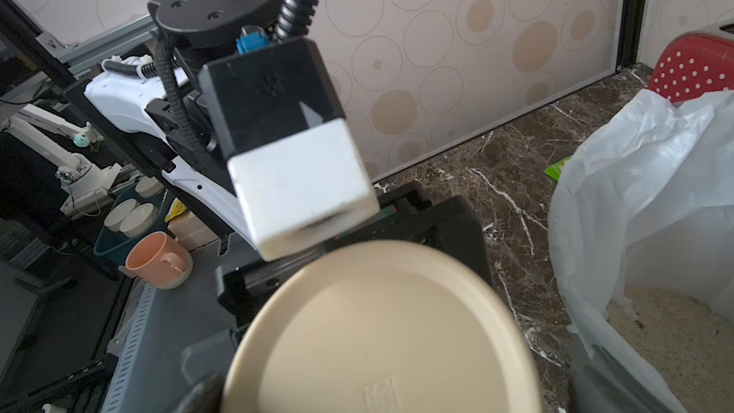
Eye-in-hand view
> Can you tell me how I should move the hand, sideways, vertically and forward or back, to get to the lid located at (x=378, y=382)?
The fingertips need to go 6 mm to the left, 11 mm up and 6 mm back.
